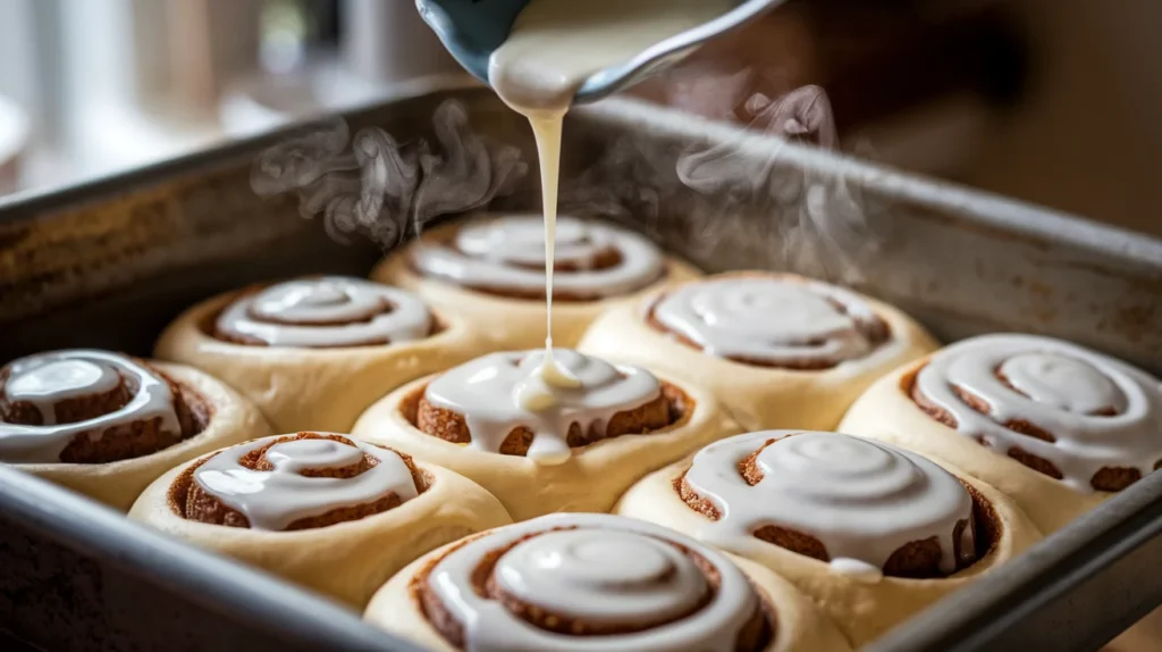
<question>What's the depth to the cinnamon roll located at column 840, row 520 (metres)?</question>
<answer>Its depth is about 0.461 m.</answer>
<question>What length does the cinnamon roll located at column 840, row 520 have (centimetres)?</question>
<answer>It comes to about 8.7 cm.</answer>
